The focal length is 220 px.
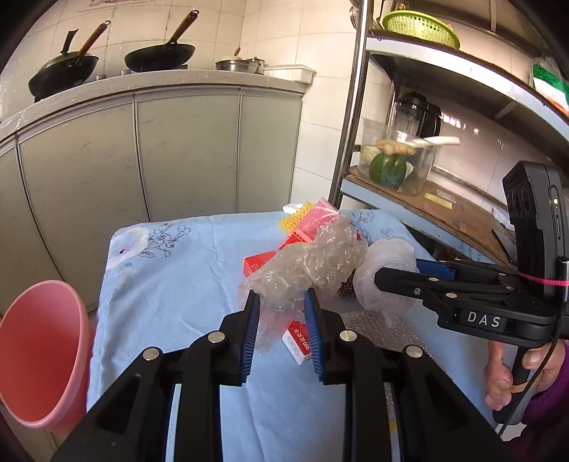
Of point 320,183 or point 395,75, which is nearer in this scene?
point 395,75

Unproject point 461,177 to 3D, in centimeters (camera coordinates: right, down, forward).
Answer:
(66.7, -23.8, 59.5)

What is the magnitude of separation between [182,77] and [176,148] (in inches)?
9.56

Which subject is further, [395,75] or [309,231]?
[395,75]

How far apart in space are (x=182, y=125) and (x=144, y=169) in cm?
18.6

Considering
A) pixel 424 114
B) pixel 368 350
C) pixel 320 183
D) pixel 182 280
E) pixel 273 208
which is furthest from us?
pixel 273 208

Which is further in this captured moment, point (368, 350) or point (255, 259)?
point (255, 259)

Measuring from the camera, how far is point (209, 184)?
79.2cm

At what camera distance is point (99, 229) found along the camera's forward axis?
51.5 cm

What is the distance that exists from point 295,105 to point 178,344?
1055mm

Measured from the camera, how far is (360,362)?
0.062m

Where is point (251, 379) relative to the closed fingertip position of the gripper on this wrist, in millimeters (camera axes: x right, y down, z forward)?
(-28, 88, 36)

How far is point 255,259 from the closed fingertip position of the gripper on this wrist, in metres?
0.134

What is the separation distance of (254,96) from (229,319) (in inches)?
34.68

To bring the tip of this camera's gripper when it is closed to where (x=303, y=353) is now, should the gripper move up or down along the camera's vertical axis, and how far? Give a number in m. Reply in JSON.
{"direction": "down", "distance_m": 0.061}

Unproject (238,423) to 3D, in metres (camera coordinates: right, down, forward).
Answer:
(-0.037, 0.148, 0.130)

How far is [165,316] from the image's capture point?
20.4 centimetres

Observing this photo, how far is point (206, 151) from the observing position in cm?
70.8

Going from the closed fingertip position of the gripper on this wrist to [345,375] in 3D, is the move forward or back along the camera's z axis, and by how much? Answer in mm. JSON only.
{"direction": "back", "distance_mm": 66}

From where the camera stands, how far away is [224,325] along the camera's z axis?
88mm

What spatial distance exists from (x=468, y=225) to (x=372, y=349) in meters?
0.540

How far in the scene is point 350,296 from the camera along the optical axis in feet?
0.844

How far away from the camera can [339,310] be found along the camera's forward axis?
0.794 feet

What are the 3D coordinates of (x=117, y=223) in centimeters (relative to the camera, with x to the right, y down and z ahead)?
(-54.1, -5.9, 56.5)

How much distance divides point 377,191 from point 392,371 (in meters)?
0.490

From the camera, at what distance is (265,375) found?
17.2 centimetres

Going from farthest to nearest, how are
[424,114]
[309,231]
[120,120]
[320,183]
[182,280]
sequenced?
[320,183] > [424,114] > [120,120] > [309,231] > [182,280]
